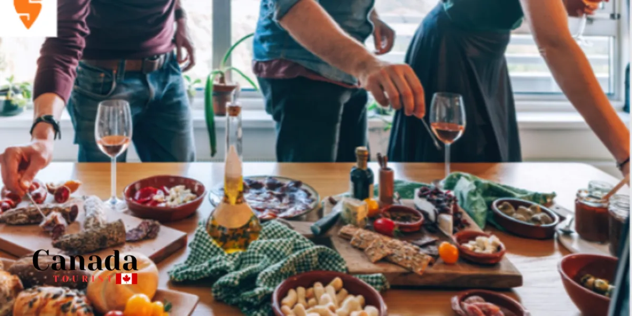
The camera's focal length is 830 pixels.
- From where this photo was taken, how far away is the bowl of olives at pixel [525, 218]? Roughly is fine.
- Approximately 162 centimetres.
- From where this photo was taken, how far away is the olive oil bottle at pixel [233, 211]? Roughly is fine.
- Approximately 144 centimetres.
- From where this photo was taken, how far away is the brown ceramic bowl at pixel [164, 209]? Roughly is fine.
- Approximately 159 centimetres.
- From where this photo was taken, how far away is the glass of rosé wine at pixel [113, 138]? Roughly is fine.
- Approximately 168 centimetres.
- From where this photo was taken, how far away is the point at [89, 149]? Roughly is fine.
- Approximately 230 centimetres.
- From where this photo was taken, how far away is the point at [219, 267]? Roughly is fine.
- Approximately 137 centimetres.
